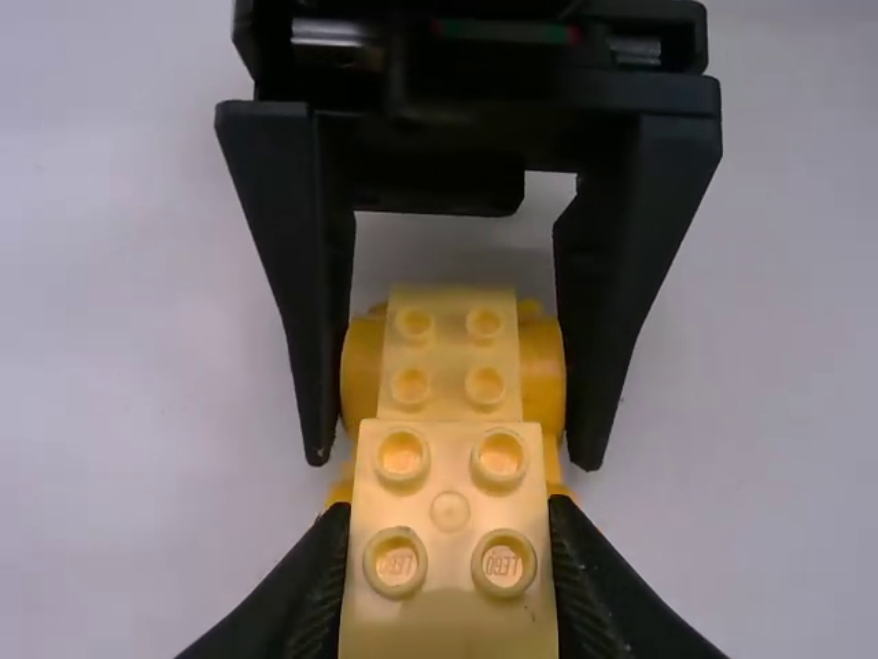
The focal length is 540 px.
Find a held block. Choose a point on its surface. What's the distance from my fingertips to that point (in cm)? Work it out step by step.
Where the fingertips would meet: at (453, 529), depth ~ 9.5 cm
Held block: at (452, 617), depth ~ 7.7 cm
Forward = object depth - fingertip depth = 7.7 - 9.5 = -1.8 cm
Right of the fingertips ~ 0.0 cm
Down from the fingertips ~ 0.6 cm
Straight-line distance = sqrt(forward**2 + right**2 + down**2) = sqrt((-1.8)**2 + 0.0**2 + 0.6**2) = 1.9 cm
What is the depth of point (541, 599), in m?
0.078
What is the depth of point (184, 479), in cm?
15.1
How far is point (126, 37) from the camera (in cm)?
28.1
